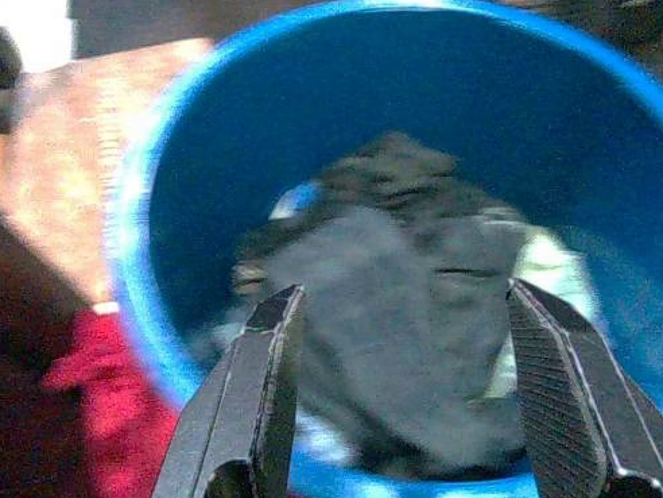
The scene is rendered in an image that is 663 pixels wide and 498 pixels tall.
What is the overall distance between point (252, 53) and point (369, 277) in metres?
0.152

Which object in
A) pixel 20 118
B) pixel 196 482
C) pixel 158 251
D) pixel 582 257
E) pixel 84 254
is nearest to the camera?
pixel 196 482

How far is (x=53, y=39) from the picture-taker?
107.4 centimetres

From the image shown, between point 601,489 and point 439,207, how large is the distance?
1.129 feet

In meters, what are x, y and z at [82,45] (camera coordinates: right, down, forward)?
(-0.481, -0.395, 1.065)

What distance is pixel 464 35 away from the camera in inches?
14.21

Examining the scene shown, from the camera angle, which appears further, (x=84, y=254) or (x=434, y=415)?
(x=84, y=254)

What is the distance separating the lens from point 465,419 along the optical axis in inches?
11.22

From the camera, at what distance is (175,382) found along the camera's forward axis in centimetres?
22.2

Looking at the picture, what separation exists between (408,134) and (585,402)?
368 millimetres

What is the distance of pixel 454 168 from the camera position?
43.9 cm

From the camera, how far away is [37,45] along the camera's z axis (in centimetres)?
101.0

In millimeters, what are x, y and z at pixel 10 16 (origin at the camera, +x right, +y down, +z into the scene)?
(-550, -398, 942)

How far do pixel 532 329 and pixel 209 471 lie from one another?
0.057 m

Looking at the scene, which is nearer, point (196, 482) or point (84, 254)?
point (196, 482)

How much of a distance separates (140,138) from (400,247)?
173 millimetres

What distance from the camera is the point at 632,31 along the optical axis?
0.434 meters

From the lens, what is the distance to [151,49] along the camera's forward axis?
1048 mm

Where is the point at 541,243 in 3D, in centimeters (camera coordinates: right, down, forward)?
(15.7, -0.4, 41.0)

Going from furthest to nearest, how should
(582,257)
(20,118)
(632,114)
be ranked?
(20,118), (582,257), (632,114)

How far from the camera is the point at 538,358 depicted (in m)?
0.091

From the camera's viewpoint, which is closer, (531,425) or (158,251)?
(531,425)

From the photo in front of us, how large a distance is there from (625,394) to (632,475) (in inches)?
0.50
